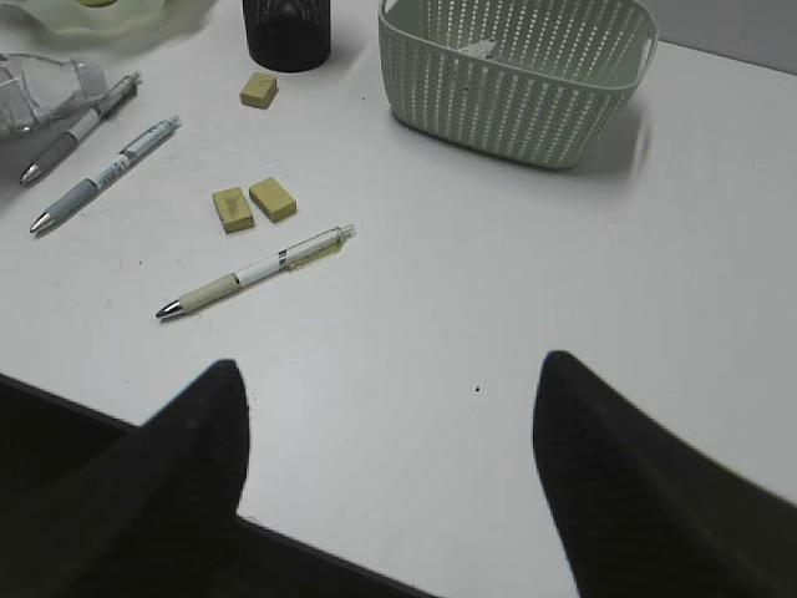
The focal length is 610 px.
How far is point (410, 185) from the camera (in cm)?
48.6
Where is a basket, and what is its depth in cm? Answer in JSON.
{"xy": [516, 80], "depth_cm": 43.9}
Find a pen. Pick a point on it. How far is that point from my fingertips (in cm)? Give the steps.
Where the fingertips would meet: at (395, 404), depth ≈ 12.1 cm
Pen: at (325, 243), depth ≈ 43.6 cm
Ahead = object depth − fingertip depth = 43.6 − 12.1 = 31.5 cm
Right of the fingertips ≈ -5.3 cm
Down from the fingertips ≈ -4.8 cm
Total distance = √(ahead² + right² + down²) = √(31.5² + (-5.3)² + (-4.8)²) = 32.3 cm
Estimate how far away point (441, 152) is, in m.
0.51
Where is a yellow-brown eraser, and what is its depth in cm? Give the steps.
Location: (269, 196)
Edges: (258, 183), (288, 215)
Span in pixels = √((288 − 258)² + (215 − 183)²) = 44 px
Physical span ≈ 3.4 cm
Distance from the camera = focal length × physical span / span in pixels = 610 × 3.4 / 44 = 47.1 cm
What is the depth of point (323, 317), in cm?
40.2
